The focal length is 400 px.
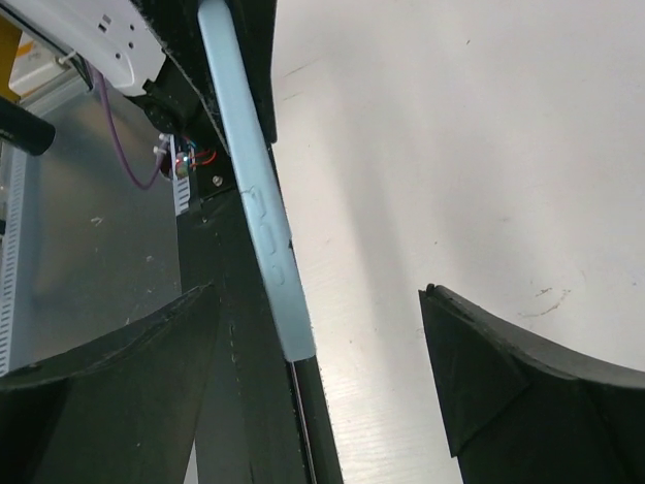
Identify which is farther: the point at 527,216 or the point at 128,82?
the point at 128,82

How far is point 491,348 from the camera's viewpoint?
3.57 inches

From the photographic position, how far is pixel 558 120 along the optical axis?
406mm

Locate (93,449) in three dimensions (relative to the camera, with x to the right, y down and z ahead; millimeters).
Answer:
(-39, 36, 68)

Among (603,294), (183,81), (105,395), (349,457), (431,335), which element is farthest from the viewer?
(183,81)

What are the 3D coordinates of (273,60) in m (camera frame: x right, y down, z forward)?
(-0.071, -0.266, 0.588)

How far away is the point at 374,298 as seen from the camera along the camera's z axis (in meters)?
0.42

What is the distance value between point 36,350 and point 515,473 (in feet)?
2.29

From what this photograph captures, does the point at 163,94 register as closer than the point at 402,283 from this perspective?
No

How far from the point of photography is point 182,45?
0.16m

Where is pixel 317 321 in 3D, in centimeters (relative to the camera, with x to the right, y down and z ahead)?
(-0.6, 8.7, 43.7)

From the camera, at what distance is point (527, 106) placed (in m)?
0.42

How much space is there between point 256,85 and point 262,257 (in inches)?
3.30

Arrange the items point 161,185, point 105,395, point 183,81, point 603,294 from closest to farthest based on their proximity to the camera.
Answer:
point 105,395, point 603,294, point 183,81, point 161,185

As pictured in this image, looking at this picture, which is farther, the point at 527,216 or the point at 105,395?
the point at 527,216

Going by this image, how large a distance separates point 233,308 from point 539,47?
1.489ft

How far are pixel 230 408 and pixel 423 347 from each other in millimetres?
223

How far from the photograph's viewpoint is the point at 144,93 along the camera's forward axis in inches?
18.57

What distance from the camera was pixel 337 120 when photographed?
20.11 inches

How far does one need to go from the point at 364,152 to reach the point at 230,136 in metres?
0.34

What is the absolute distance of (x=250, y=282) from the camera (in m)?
0.48

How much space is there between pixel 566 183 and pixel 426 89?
19.0 cm

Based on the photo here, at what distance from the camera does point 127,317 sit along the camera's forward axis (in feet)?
1.77
